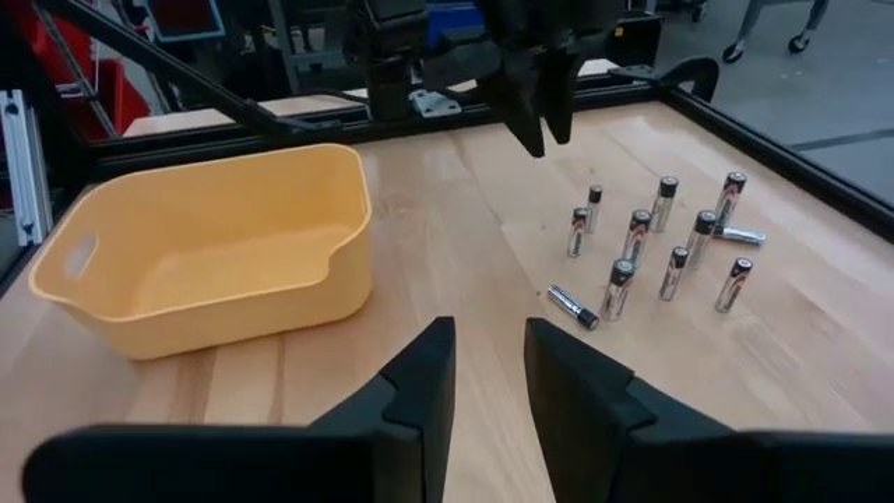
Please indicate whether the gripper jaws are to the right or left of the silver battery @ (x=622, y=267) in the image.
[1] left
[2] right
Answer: 1
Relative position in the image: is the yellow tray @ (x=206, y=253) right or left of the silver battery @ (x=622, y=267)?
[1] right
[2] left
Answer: 2
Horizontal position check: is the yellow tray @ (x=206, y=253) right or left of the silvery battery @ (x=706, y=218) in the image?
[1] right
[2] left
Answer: 2
